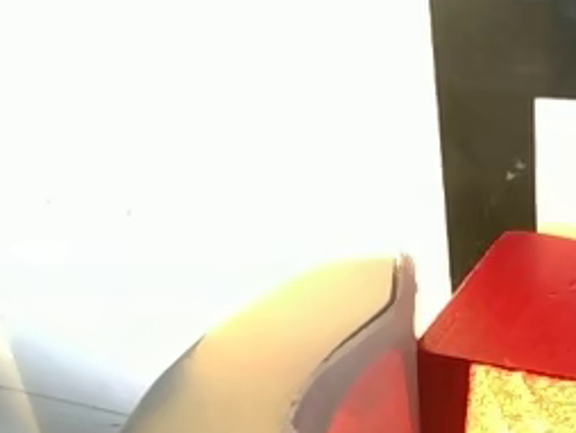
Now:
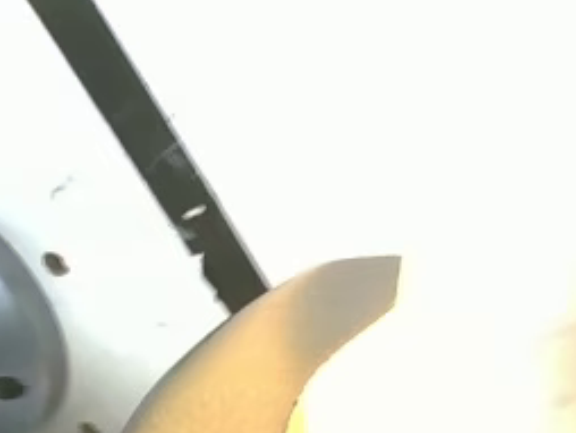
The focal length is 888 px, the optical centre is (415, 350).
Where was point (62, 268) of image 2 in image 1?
out of view
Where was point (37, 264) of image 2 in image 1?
out of view
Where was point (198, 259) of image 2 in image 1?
out of view
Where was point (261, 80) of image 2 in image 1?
out of view
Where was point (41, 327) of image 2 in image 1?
out of view
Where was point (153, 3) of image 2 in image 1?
out of view
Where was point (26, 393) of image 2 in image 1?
out of view
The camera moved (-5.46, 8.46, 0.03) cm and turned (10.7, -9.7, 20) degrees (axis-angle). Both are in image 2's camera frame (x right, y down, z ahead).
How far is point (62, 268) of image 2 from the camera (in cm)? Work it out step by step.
Match in image 1: out of view, so can't triangulate
Depth ~ 28.8 cm
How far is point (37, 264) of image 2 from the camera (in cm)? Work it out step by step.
Match in image 1: out of view, so can't triangulate
Depth ~ 29.2 cm
